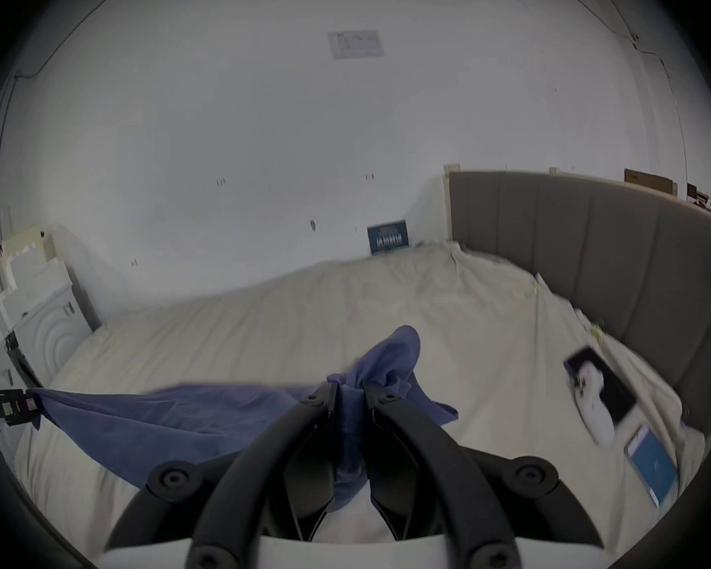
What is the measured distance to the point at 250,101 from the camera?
0.691 m

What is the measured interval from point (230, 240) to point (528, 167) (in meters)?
1.575

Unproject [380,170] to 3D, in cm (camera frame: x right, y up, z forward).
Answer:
(10.4, 47.4, 89.3)

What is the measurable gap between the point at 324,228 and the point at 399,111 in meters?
0.608

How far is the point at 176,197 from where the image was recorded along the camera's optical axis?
78.7cm

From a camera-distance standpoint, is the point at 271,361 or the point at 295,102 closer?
the point at 271,361

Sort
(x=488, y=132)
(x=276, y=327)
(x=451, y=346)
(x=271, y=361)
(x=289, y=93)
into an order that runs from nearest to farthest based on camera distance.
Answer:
(x=451, y=346) → (x=271, y=361) → (x=276, y=327) → (x=289, y=93) → (x=488, y=132)

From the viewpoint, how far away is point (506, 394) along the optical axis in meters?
0.281

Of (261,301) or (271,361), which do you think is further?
(261,301)

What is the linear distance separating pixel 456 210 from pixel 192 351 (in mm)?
1029

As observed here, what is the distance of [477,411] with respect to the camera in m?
0.277

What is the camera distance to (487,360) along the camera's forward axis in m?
0.350

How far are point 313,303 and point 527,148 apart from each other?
1.353 m

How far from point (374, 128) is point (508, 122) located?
740mm

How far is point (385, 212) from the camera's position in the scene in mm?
968

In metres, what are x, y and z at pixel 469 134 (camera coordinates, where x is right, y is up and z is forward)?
(0.532, 0.697, 0.862)

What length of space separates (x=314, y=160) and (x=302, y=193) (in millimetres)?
143

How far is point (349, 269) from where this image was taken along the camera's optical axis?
0.869 metres

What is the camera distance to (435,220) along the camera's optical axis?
1012 mm

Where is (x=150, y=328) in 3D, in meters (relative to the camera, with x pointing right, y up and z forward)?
(-0.842, -0.181, 0.706)

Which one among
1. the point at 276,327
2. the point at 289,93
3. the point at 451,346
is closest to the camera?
the point at 451,346

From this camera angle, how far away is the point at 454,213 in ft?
2.833

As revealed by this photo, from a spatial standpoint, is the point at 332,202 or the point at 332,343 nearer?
the point at 332,343
